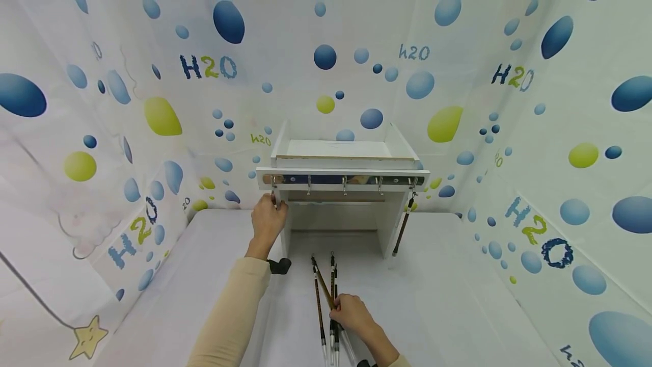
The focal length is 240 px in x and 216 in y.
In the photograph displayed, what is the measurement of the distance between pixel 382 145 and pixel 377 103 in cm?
14.0

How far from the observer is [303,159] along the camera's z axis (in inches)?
20.43

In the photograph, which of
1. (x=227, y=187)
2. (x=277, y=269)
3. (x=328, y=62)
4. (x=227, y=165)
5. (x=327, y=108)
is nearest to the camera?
(x=277, y=269)

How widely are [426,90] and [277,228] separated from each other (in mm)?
564

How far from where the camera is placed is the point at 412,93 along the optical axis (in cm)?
67.8

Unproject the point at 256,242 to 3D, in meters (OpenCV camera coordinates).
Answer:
(-0.156, 0.136, 0.497)

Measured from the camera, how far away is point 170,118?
0.694 meters

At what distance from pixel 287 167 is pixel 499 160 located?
2.055ft

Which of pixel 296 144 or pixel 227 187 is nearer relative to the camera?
pixel 296 144

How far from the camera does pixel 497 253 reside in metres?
0.746

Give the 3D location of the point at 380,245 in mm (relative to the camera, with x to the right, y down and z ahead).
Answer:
(154, 227, 800)

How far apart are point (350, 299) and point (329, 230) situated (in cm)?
30.9

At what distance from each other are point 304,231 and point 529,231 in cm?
63.8

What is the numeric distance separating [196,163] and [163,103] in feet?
0.724

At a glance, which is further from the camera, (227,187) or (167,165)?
(227,187)

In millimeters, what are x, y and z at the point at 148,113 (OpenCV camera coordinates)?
(-509, -211, 673)

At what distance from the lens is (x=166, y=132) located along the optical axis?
71.9 cm

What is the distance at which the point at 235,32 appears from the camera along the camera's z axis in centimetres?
57.0

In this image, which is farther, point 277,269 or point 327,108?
point 327,108

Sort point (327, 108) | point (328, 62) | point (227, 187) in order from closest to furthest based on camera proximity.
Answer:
point (328, 62)
point (327, 108)
point (227, 187)

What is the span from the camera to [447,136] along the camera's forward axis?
78.8 cm

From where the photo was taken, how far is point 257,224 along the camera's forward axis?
0.524 metres

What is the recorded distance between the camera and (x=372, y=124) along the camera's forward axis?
2.423 ft
